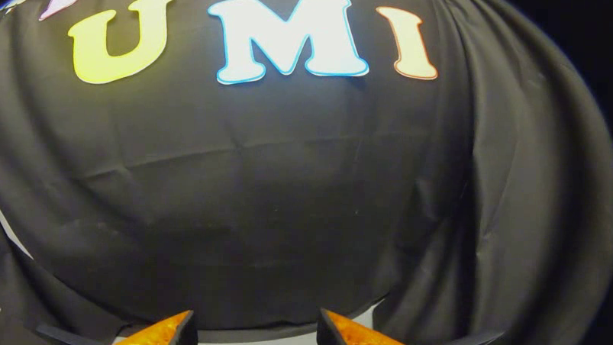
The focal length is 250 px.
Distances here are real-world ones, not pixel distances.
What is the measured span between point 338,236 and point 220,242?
15.00 inches

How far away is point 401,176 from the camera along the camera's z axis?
2.552 feet

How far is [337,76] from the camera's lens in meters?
0.62

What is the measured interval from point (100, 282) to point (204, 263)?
43.9 cm

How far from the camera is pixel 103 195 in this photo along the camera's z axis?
21.49 inches

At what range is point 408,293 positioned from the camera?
2.636 ft

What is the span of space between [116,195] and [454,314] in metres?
1.18

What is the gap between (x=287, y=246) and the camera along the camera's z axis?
75.0 centimetres

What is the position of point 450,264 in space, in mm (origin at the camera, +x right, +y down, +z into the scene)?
(517, 323, 712)

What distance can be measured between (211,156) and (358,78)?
0.46m

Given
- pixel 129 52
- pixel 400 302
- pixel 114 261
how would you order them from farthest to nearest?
pixel 400 302 → pixel 114 261 → pixel 129 52

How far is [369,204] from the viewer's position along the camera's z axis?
2.565 ft

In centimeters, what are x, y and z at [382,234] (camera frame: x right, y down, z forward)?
(27.9, 24.2, 85.0)

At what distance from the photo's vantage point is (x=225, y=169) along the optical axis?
24.91 inches

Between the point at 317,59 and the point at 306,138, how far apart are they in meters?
0.25

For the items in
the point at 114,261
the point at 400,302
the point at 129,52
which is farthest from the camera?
the point at 400,302

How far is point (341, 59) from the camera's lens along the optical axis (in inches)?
23.46

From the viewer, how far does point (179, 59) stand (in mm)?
519

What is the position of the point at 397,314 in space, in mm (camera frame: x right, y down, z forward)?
(388, 597, 784)

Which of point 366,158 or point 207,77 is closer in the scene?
point 207,77

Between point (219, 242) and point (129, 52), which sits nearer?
point (129, 52)

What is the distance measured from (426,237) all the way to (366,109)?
56.4cm

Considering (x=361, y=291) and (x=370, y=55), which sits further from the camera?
(x=361, y=291)
